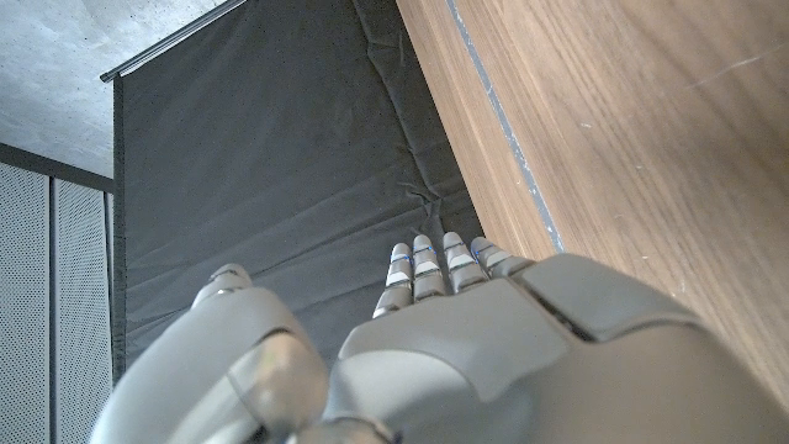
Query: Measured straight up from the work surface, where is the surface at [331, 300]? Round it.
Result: The surface at [331, 300] is 32 cm above the work surface.
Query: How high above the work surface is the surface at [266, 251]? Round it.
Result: The surface at [266, 251] is 44 cm above the work surface.
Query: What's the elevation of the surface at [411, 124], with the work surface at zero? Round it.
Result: The surface at [411, 124] is 6 cm above the work surface.
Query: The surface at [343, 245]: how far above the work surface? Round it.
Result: The surface at [343, 245] is 27 cm above the work surface.
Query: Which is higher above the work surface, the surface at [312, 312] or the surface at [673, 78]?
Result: The one that's higher is the surface at [312, 312].
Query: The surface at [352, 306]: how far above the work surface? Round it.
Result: Relative to the work surface, the height of the surface at [352, 306] is 28 cm.
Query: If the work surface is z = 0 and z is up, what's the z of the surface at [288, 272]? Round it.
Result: Relative to the work surface, the height of the surface at [288, 272] is 40 cm.
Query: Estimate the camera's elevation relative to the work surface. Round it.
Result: The camera is 12 cm above the work surface.
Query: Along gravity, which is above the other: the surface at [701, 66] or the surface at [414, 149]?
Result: Of the surface at [701, 66] and the surface at [414, 149], the surface at [414, 149] is higher.
